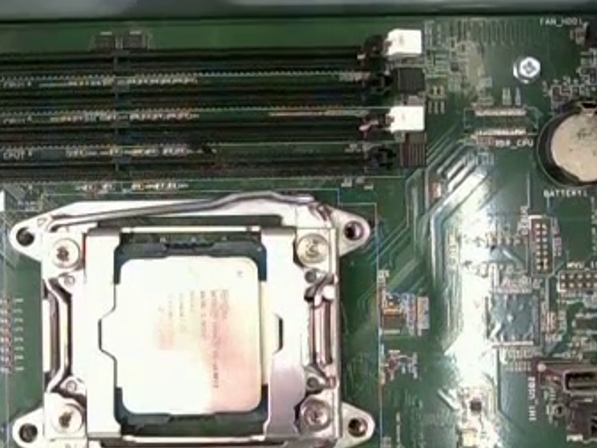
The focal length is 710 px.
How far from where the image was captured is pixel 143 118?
7.86 inches

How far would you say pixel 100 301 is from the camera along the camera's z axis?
0.626 feet

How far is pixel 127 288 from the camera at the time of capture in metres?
0.191

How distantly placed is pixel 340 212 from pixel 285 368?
47 millimetres

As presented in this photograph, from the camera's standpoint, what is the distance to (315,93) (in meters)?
0.205

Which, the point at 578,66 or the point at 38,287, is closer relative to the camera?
the point at 38,287

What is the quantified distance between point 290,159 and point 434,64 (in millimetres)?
51

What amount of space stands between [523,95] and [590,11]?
0.104 ft

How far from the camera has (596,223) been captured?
0.214 m

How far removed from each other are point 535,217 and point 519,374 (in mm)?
45

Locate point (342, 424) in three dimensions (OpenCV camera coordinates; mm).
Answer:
(12, 57, 201)

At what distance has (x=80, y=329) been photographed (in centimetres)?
19.1

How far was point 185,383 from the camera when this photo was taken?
0.191 m

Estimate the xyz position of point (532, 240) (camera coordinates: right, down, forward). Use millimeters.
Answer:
(67, 5, 212)

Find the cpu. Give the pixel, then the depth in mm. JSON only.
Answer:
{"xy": [196, 336], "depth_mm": 192}

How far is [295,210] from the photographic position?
20.2 cm

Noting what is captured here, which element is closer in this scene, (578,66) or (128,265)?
(128,265)
